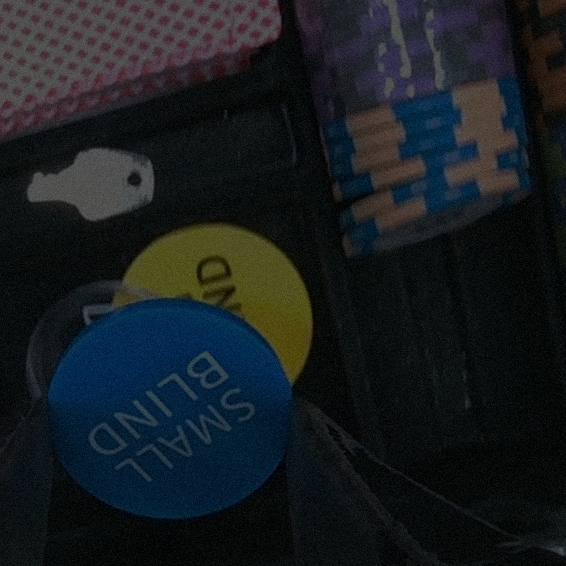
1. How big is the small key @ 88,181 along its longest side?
Roughly 0.031 m.
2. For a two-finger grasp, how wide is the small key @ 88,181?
Roughly 0.018 m.
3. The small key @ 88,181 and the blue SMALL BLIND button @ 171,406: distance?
Roughly 0.067 m.
